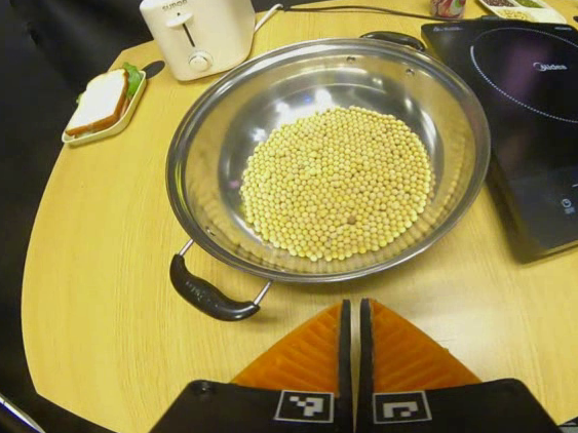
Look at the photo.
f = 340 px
Operator: What is the distance between the camera and point (143, 155)? Use a full sentence.
Robot: Point (143, 155) appears at a camera distance of 393 mm.
Operator: Depth to the worktop at (120, 307), please. Use a full sentence.
Robot: Seen from the camera, the worktop at (120, 307) lies at a depth of 295 mm.
Operator: How much distance lies between the cooktop at (567, 132) and the worktop at (120, 307), point to point? Use a full sentence.
Robot: From the cooktop at (567, 132) to the worktop at (120, 307) it is 470 mm.
